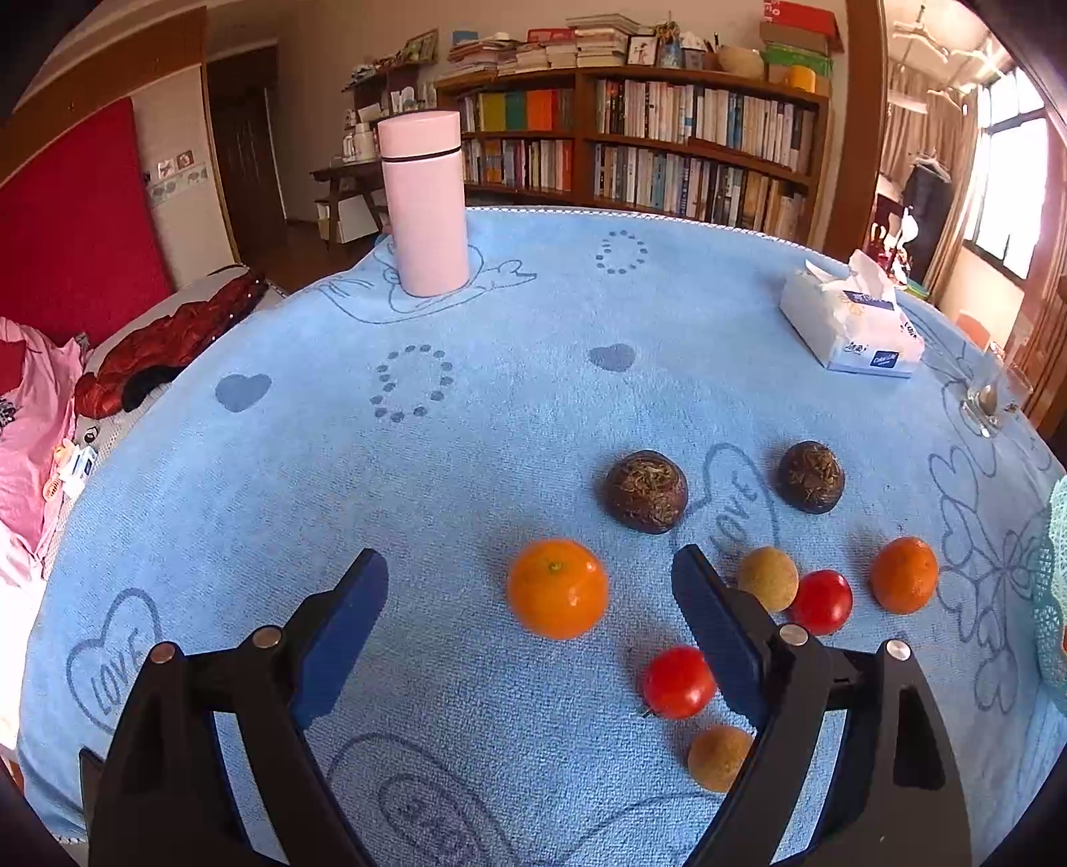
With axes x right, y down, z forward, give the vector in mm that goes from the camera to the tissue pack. [248, -86, 232]
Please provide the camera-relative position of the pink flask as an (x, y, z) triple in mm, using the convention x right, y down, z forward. [-81, -183, 273]
